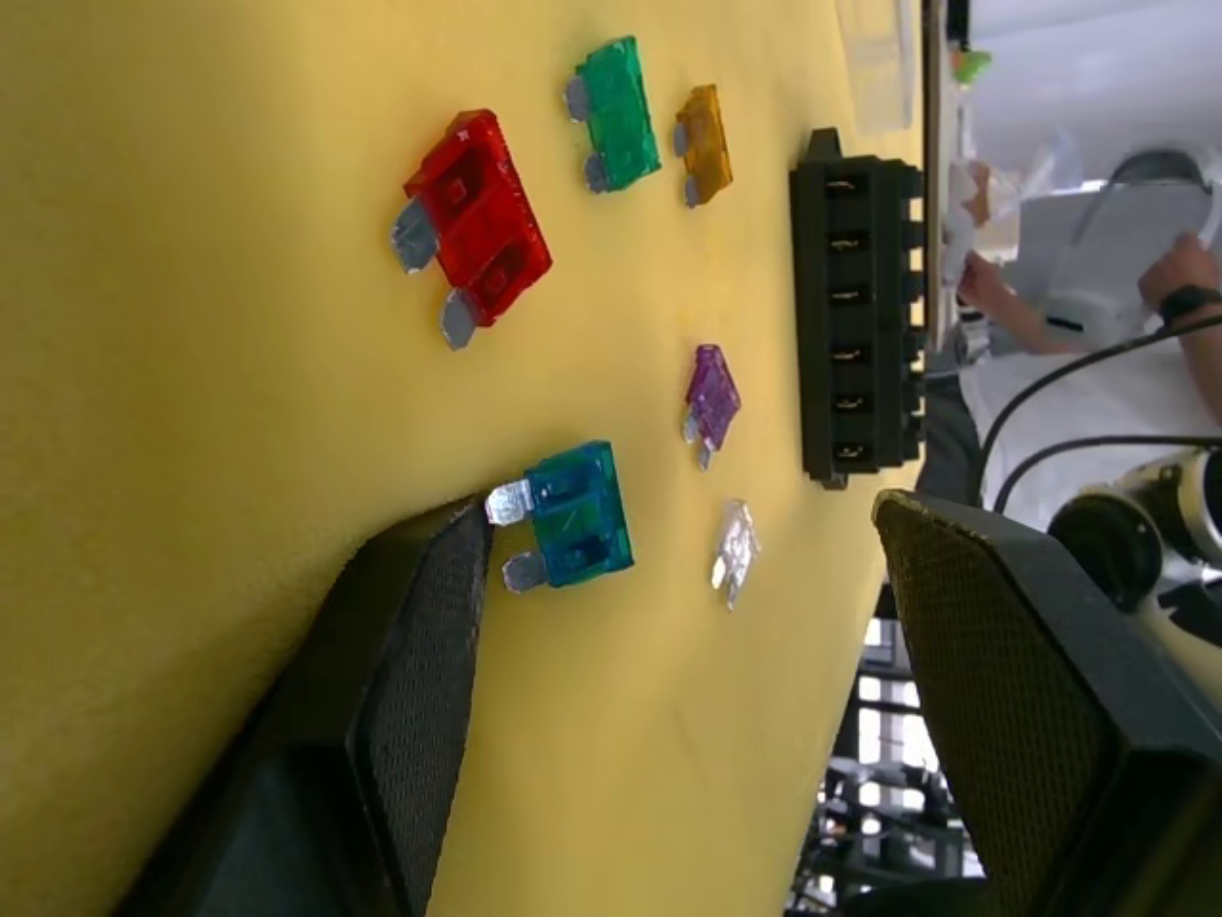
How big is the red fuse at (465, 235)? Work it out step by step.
Real size ≈ 2.0 cm
Opposite edges: (431, 149), (497, 316)
Size in the image = √((497 - 431)² + (316 - 149)²) = 180 px
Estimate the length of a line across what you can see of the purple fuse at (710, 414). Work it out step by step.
Real size ≈ 2.3 cm
Opposite edges: (700, 462), (723, 354)
Size in the image = √((723 - 700)² + (462 - 354)²) = 110 px
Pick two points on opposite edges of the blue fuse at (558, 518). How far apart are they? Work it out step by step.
Real size ≈ 1.7 cm
Opposite edges: (543, 460), (576, 584)
Size in the image = √((576 - 543)² + (584 - 460)²) = 128 px
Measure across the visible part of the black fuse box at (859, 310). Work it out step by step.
Real size ≈ 9.7 cm
Opposite edges: (854, 158), (866, 473)
Size in the image = √((866 - 854)² + (473 - 158)²) = 315 px
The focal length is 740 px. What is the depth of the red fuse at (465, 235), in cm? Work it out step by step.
Distance from the camera = focal length · real size / size in the image = 740 · 2.0 / 180 = 8.2 cm
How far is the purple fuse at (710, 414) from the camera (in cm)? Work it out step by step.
Distance from the camera = focal length · real size / size in the image = 740 · 2.3 / 110 = 15.5 cm
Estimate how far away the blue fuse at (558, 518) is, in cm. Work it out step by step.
Distance from the camera = focal length · real size / size in the image = 740 · 1.7 / 128 = 9.8 cm
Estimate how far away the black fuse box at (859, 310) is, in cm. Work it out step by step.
Distance from the camera = focal length · real size / size in the image = 740 · 9.7 / 315 = 22.8 cm
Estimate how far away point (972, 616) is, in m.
0.074
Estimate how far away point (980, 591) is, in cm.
7.3
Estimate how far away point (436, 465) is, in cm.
8.6
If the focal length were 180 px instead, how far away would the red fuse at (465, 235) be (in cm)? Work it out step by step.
Distance from the camera = focal length · real size / size in the image = 180 · 2.0 / 180 = 2.0 cm
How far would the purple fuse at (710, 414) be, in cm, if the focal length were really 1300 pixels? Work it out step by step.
Distance from the camera = focal length · real size / size in the image = 1300 · 2.3 / 110 = 27.2 cm
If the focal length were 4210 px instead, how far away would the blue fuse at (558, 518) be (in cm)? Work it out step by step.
Distance from the camera = focal length · real size / size in the image = 4210 · 1.7 / 128 = 55.9 cm
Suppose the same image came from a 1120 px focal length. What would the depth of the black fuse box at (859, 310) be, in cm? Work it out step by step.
Distance from the camera = focal length · real size / size in the image = 1120 · 9.7 / 315 = 34.5 cm
